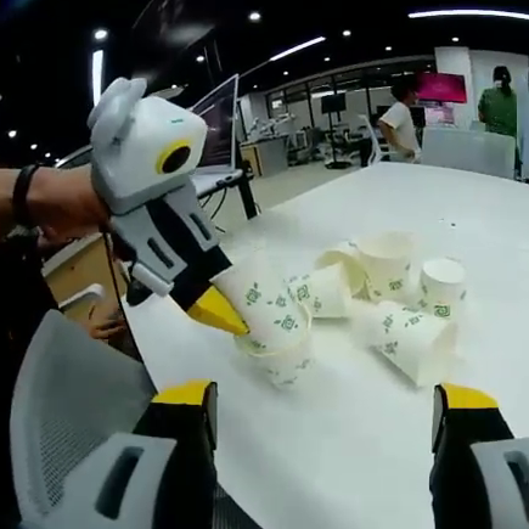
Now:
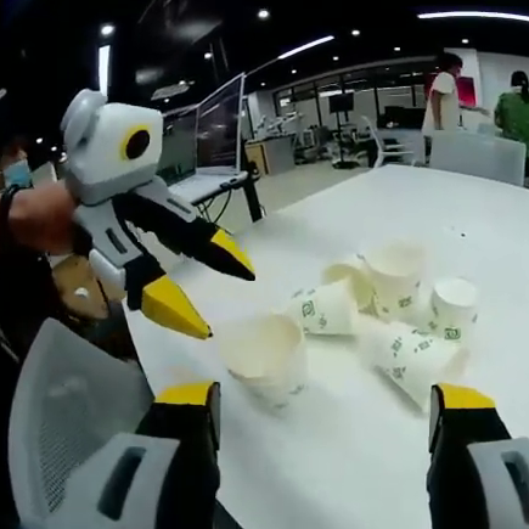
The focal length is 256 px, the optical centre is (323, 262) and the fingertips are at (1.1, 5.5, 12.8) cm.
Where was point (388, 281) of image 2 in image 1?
[379, 264]
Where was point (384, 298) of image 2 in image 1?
[376, 281]
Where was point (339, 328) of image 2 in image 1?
[334, 312]
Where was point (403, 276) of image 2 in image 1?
[393, 258]
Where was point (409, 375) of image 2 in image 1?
[401, 351]
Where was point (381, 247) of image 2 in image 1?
[373, 236]
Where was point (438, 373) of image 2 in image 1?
[429, 349]
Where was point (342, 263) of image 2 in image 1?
[334, 250]
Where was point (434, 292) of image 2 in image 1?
[423, 271]
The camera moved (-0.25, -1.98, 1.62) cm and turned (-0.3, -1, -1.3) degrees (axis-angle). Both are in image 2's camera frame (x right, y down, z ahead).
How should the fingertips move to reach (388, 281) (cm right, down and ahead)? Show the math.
Match in image 1: (379, 264)
Lens distortion: small
With the camera's turn undone = (379, 264) rotated by (0.3, 1, 1.3) degrees = (384, 264)
Parallax in y = 264 - 281 = -17 px
Pixels from centre = 264 - 262 = 2 px
Depth = (focal length * move down - pixels from centre * move ahead) / parallax = (256 * (-1.98) - 2 * 1.62) / (-17) = (-506.88 - 3.24) / (-17) = -510.12 / (-17) = 30.0 cm
Right of the camera ≈ 7.9 cm
Down from the camera ≈ 2.3 cm
From the fingertips = (right, down, depth) - fingertips = (7.9, 2.3, 30.0) - (1.1, 5.5, 12.8) = (6.8, -3.2, 17.2) cm
Between the fingers? no
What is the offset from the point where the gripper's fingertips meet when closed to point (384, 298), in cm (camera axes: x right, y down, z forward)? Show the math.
Match in image 1: (376, 281)
Lens distortion: small
With the camera's turn undone = (376, 281) rotated by (0.3, 1, 1.3) degrees = (380, 281)
Parallax in y = 281 - 298 = -17 px
Pixels from centre = 281 - 262 = 19 px
Depth = (focal length * move down - pixels from centre * move ahead) / parallax = (256 * (-1.98) - 19 * 1.62) / (-17) = (-506.88 - 30.78) / (-17) = -537.66 / (-17) = 31.6 cm
Right of the camera ≈ 7.8 cm
Down from the camera ≈ 4.6 cm
From the fingertips = (right, down, depth) - fingertips = (7.8, 4.6, 31.6) - (1.1, 5.5, 12.8) = (6.7, -0.9, 18.8) cm
Between the fingers? no
